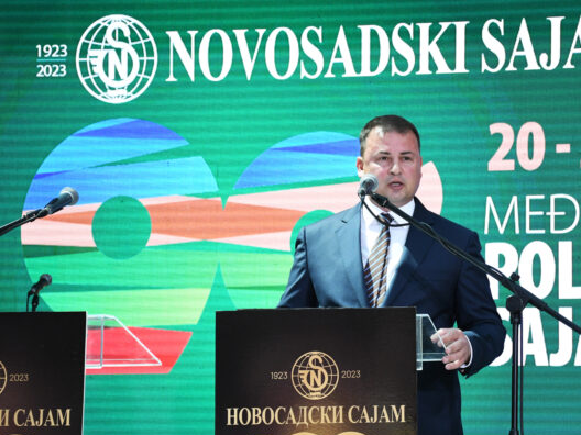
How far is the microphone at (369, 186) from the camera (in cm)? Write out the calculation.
Edge pixels: (367, 173), (367, 196)
Real span parallel to the image plane ~ 5.9 cm
Span in pixels = 196 - 173 = 23 px
Focal length ~ 1720 px
Distance from the camera = focal length * real span / span in pixels = 1720 * 5.9 / 23 = 441.2 cm
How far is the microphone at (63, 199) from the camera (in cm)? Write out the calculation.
Edge pixels: (42, 209), (78, 193)
Real span parallel to the image plane ~ 10.2 cm
Span in pixels = sqrt((78 - 42)**2 + (209 - 193)**2) = 39 px
Distance from the camera = focal length * real span / span in pixels = 1720 * 10.2 / 39 = 449.8 cm
